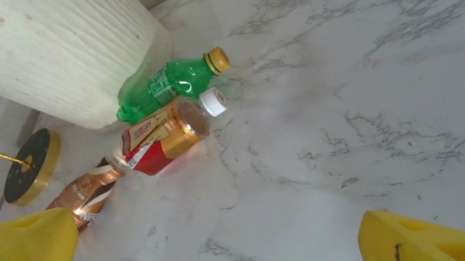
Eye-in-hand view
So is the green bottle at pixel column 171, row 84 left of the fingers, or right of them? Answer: left
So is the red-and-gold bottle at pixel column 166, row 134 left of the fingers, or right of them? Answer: left
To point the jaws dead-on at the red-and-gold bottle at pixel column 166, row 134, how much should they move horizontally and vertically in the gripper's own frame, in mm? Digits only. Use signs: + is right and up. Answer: -58, -94
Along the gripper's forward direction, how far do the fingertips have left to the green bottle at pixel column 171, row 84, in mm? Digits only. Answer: 273
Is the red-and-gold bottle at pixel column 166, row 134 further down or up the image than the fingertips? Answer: up
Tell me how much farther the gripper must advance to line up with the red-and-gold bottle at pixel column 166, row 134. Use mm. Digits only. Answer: 222
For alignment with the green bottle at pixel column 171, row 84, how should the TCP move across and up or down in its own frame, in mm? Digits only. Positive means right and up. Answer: -57, -54
